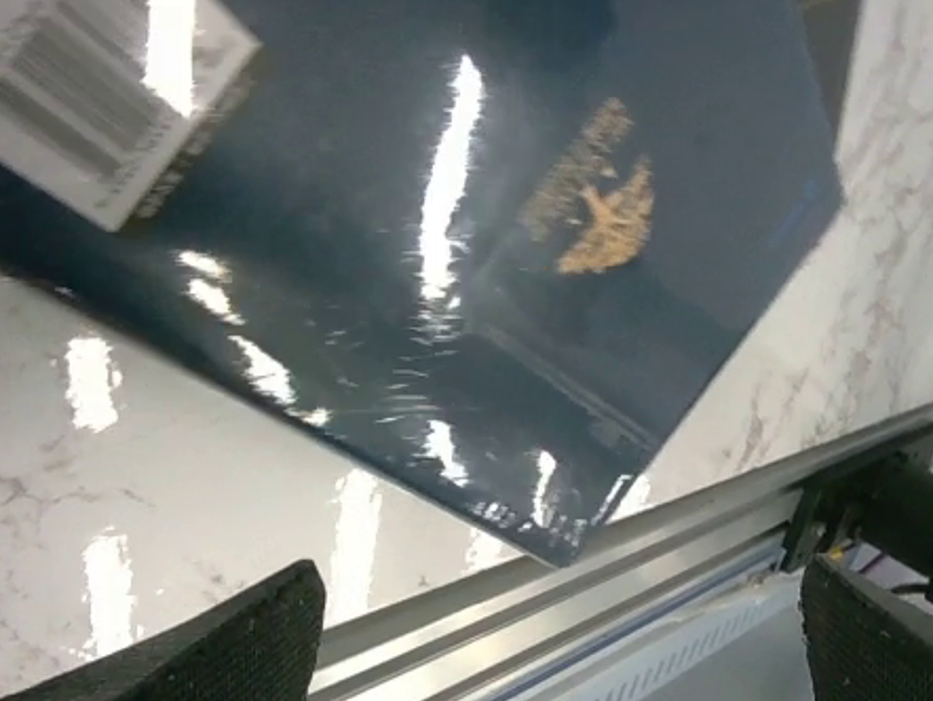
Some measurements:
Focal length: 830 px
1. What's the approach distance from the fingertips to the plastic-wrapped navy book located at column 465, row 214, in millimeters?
63 millimeters
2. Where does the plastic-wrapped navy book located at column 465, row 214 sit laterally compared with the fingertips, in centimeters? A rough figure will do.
left: 2 centimeters
